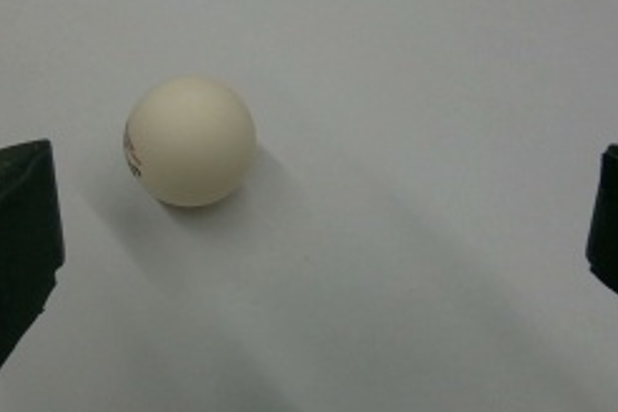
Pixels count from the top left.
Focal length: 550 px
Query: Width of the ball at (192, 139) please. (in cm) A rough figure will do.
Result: 4
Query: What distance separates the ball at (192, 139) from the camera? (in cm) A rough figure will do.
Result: 15
